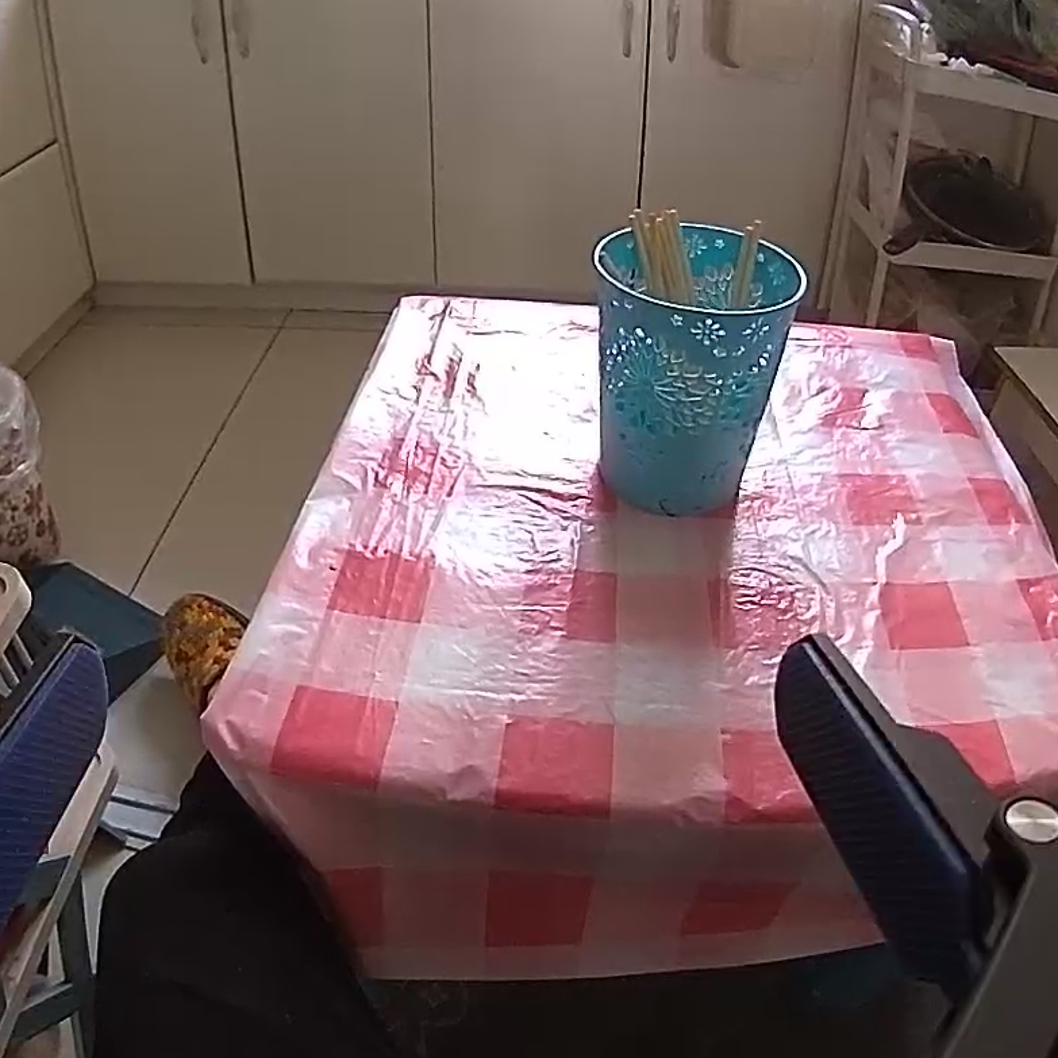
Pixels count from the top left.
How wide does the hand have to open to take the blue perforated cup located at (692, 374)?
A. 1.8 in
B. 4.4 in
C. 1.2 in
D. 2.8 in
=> B. 4.4 in
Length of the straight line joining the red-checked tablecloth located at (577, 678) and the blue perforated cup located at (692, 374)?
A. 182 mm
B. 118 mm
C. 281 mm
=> A. 182 mm
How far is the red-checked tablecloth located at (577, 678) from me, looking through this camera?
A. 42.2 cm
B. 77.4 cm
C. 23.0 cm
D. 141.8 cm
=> A. 42.2 cm
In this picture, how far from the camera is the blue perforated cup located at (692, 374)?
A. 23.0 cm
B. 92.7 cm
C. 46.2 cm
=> C. 46.2 cm
